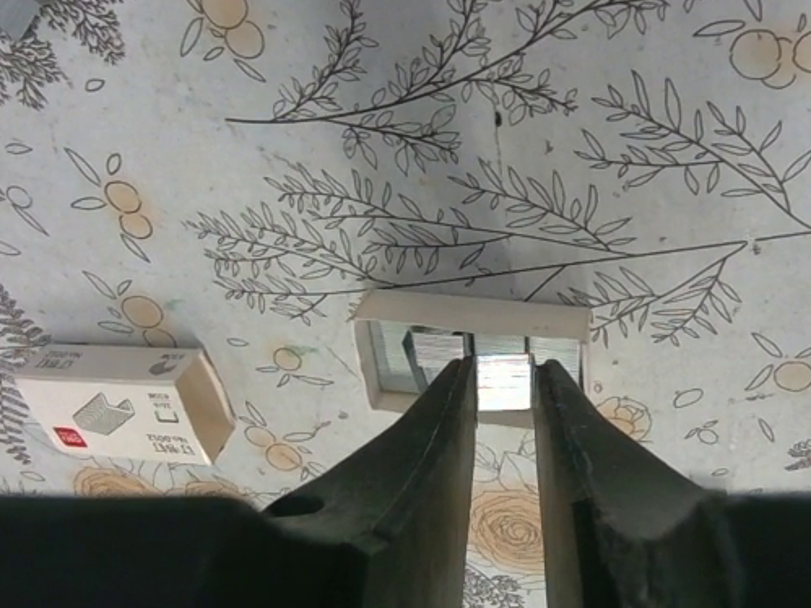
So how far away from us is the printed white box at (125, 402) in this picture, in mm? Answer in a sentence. The estimated depth of the printed white box at (125, 402) from the camera is 193 mm.
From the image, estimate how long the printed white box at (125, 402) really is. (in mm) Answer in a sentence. The real-world length of the printed white box at (125, 402) comes to approximately 58 mm.
